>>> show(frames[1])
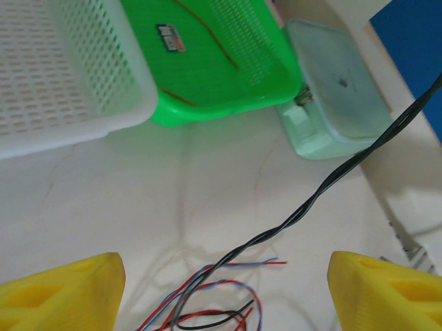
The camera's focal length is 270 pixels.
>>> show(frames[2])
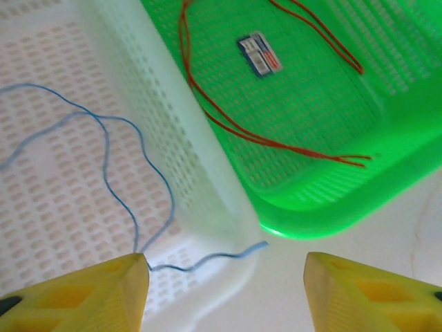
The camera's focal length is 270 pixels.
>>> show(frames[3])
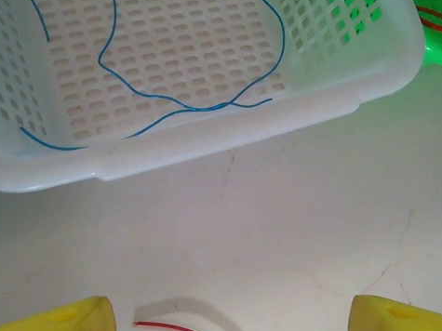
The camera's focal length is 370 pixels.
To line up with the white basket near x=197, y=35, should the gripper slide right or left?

left

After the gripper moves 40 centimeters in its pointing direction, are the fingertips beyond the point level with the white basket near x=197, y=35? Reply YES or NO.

YES

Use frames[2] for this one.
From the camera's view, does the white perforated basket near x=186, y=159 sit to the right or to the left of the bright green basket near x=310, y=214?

left

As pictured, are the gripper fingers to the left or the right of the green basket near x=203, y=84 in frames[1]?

right

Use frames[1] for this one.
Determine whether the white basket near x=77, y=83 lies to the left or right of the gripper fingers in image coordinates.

left

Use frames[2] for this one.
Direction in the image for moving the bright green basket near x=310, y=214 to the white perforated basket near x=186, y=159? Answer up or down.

up

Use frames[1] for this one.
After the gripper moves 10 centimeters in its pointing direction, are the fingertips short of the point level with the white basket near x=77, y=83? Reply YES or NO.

YES

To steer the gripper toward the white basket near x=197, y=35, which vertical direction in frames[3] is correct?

up

